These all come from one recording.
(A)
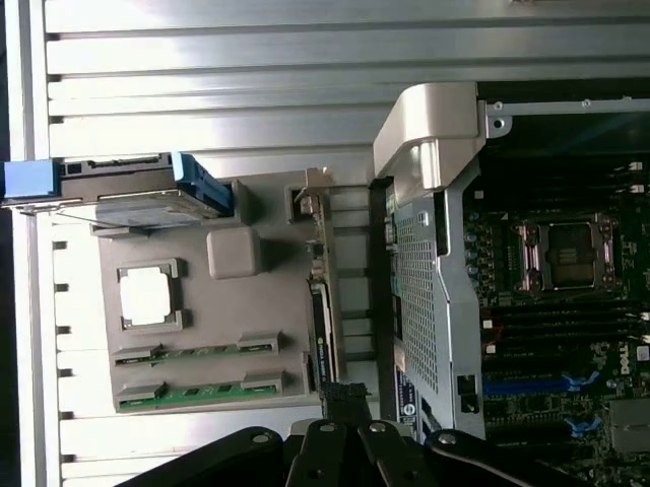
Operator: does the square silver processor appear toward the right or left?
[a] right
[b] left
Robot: b
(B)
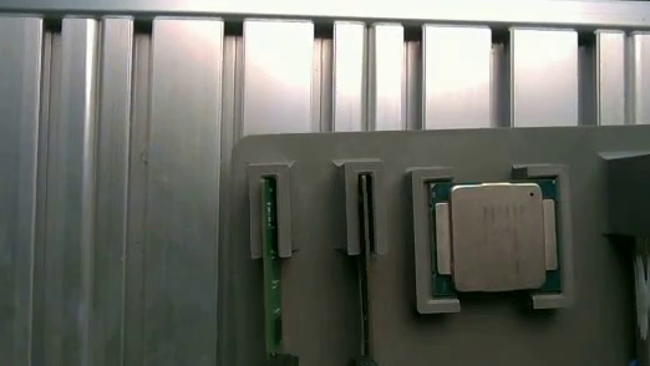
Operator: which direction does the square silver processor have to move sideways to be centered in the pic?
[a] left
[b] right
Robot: a
